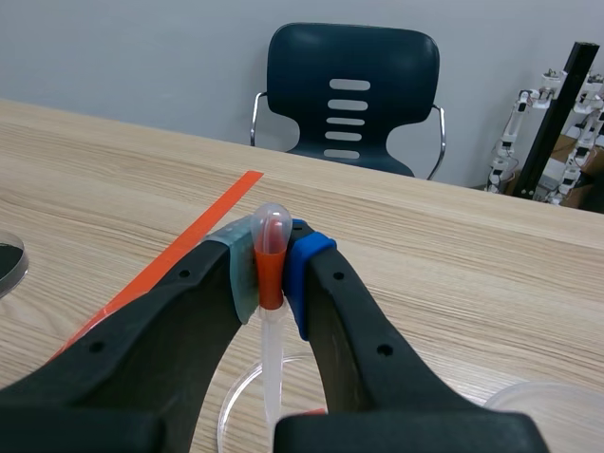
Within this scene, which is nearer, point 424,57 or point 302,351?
point 302,351

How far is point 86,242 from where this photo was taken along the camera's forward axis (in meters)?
0.320

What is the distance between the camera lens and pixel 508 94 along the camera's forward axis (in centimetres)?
142.5

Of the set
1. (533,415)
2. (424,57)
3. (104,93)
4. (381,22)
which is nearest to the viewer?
(533,415)

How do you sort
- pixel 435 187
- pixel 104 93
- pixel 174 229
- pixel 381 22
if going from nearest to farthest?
pixel 174 229 < pixel 435 187 < pixel 104 93 < pixel 381 22

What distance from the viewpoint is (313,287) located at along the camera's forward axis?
9.2 centimetres

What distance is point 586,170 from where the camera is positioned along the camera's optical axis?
1.613m

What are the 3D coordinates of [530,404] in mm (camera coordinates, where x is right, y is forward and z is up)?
(137, 219, -107)

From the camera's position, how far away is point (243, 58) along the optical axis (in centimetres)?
105.2

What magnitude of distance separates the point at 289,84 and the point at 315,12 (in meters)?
0.236

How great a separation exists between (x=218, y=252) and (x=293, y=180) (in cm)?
33.3

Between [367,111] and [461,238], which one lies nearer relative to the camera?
[461,238]

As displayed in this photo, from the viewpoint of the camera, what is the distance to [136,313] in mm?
72

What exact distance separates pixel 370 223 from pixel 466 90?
1.263 m

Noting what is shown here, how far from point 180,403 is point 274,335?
0.051 m

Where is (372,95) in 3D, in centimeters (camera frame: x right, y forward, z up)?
(19.4, 100.9, 35.9)

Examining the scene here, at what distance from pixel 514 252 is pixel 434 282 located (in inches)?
3.86

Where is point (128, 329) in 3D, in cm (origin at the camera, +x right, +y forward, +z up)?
(-3.1, 6.8, -1.9)

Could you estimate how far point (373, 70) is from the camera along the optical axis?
97.0cm

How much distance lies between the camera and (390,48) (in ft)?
3.095

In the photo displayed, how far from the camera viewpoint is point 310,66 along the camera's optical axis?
3.208 ft

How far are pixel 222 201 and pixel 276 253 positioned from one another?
0.285 meters

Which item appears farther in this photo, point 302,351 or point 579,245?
point 579,245
